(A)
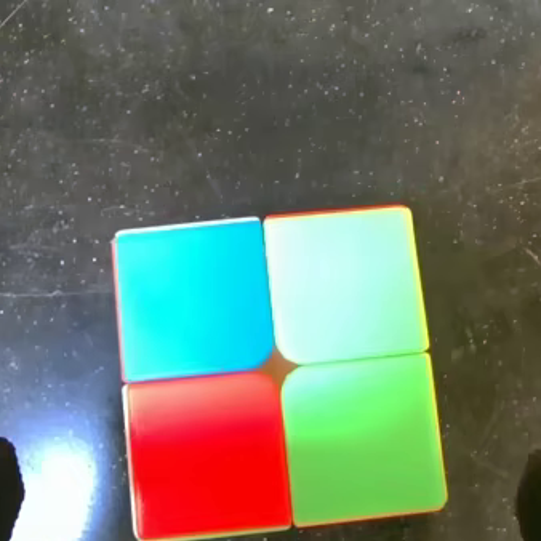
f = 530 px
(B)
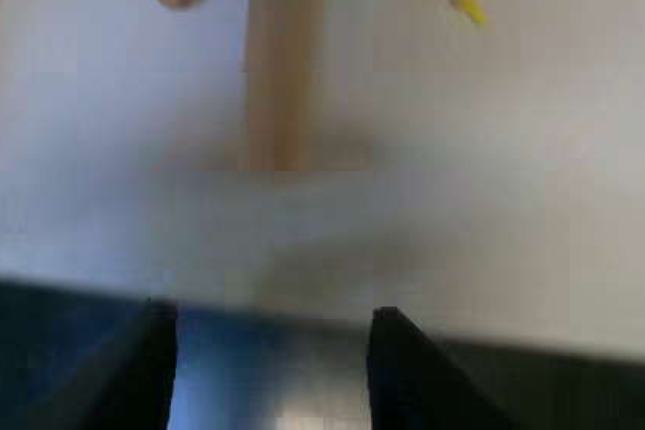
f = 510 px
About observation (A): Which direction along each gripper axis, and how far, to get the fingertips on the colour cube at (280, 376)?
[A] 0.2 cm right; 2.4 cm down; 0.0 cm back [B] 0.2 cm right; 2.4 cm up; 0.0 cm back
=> B
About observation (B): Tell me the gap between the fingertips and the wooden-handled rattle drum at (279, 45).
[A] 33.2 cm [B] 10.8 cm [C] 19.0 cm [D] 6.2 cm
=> D
